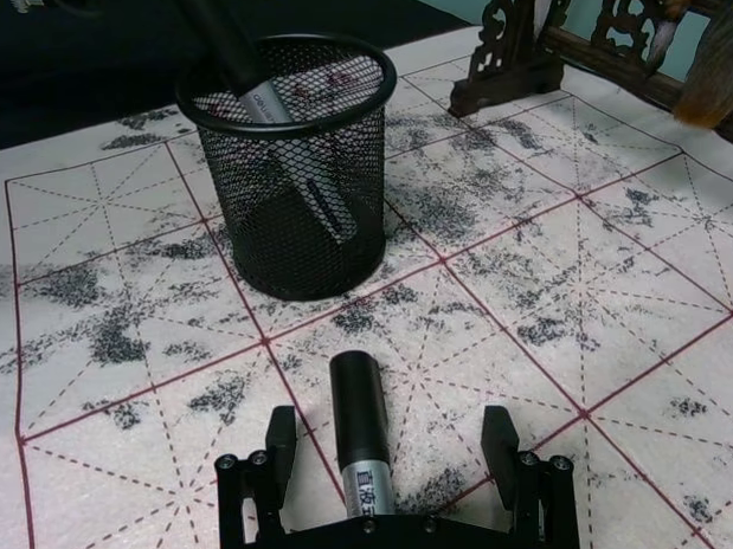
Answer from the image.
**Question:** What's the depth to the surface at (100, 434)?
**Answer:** around 188 millimeters

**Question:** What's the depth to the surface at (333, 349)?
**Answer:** around 215 millimeters

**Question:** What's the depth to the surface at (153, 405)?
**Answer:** around 197 millimeters

